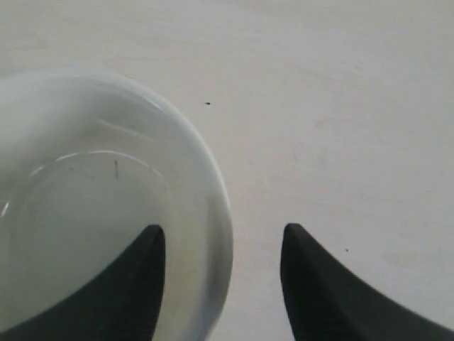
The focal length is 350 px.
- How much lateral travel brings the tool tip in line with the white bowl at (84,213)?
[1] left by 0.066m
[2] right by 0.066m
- [1] left by 0.066m
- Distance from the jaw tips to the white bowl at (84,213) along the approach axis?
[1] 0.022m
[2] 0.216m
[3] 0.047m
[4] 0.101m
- [3] 0.047m
